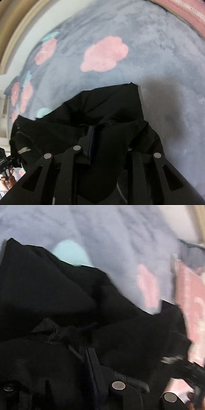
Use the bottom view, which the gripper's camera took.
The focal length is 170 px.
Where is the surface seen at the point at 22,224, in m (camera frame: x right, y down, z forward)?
(-0.097, -0.109, 0.184)

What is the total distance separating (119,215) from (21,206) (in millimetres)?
298

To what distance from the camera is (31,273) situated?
0.582 feet

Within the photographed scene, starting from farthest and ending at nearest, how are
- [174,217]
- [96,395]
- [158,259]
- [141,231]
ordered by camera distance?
[174,217], [158,259], [141,231], [96,395]

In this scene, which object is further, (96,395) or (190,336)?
(190,336)

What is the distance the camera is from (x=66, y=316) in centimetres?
19.8

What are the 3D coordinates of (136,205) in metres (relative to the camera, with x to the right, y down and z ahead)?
(0.133, -0.346, 0.513)

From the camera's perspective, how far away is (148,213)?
582 millimetres

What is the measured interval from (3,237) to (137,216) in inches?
18.66

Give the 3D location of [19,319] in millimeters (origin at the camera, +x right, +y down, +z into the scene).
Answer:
(-85, 13, 163)

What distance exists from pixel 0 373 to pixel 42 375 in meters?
0.026

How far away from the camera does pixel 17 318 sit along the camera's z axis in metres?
0.162

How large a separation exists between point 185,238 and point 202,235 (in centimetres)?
11.2

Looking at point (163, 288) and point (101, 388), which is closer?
point (101, 388)

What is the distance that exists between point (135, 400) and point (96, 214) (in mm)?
346

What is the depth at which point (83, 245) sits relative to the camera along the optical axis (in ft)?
0.920

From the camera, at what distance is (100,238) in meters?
0.326

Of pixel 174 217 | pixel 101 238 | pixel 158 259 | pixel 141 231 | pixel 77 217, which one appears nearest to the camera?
pixel 77 217

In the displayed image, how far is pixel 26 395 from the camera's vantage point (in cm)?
7.3

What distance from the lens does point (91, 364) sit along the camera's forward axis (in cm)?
10.0

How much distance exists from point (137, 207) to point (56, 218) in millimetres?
406

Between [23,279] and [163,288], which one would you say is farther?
[163,288]

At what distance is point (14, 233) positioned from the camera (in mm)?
175
